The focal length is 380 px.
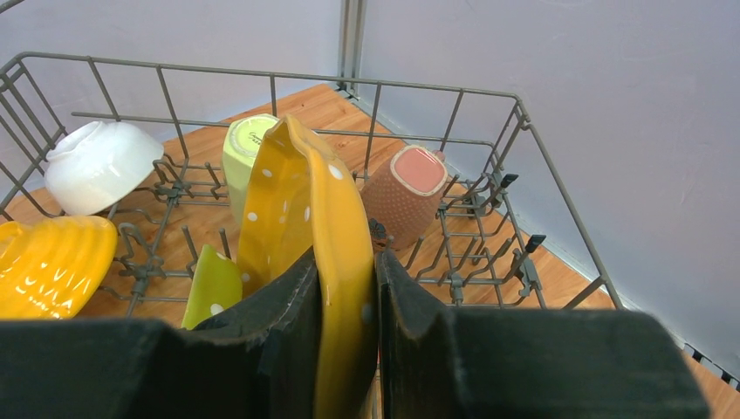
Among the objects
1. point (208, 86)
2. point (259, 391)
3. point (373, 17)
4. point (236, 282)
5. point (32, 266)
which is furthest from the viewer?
point (373, 17)

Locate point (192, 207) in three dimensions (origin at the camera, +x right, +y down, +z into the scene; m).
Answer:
(-0.201, 0.000, 0.431)

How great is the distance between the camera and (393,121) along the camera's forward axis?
68.2cm

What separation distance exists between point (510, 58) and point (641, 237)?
273 mm

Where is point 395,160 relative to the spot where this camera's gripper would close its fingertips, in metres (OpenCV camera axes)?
(0.032, -0.059, 0.177)

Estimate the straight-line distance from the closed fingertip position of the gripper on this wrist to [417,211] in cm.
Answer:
18.8

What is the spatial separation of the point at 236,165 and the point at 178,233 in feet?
0.501

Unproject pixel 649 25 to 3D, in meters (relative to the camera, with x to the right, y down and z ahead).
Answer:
(0.272, -0.174, 0.356)

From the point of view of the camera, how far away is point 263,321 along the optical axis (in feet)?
0.246

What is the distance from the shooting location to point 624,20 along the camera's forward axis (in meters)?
0.367

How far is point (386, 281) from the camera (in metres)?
0.102

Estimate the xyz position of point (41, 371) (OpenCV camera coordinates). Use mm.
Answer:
(-27, 14, 31)

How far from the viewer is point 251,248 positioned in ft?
0.790

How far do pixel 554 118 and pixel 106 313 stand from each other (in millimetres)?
531

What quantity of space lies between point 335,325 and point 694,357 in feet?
1.811

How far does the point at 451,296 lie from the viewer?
14.79 inches

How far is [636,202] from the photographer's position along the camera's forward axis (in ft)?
1.434

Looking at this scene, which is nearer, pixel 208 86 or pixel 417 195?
pixel 417 195

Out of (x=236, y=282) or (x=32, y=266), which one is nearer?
(x=236, y=282)

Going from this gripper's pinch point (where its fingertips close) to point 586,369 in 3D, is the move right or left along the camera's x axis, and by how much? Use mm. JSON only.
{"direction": "right", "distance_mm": 24}

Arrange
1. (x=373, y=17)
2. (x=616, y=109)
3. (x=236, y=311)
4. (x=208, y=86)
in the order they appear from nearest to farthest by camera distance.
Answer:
(x=236, y=311), (x=616, y=109), (x=208, y=86), (x=373, y=17)

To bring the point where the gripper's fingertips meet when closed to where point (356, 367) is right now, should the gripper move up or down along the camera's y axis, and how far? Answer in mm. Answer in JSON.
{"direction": "down", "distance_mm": 31}

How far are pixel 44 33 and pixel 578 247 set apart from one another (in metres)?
0.677

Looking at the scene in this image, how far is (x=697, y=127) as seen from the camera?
365 mm

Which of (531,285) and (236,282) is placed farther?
(531,285)

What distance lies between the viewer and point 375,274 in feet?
0.412
